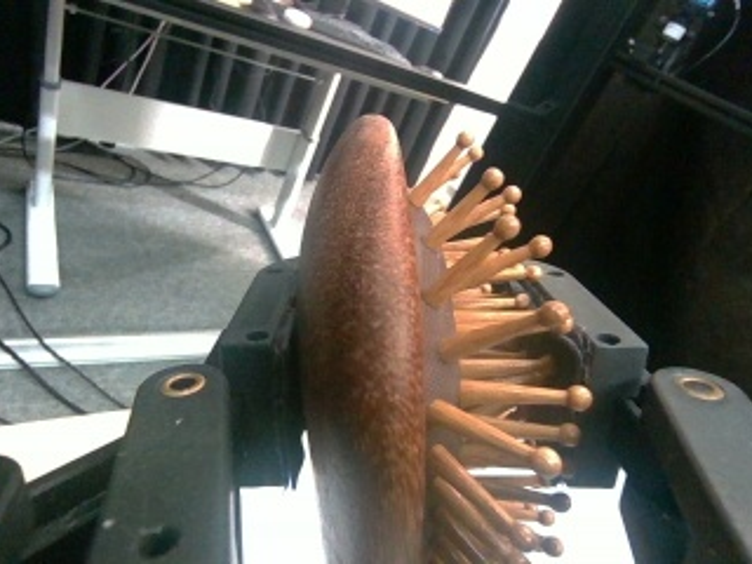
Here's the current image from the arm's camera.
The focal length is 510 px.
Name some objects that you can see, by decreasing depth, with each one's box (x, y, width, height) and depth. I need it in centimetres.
- black cable: [21, 129, 223, 59]; 182.6 cm
- white metal desk: [26, 0, 479, 296]; 134.9 cm

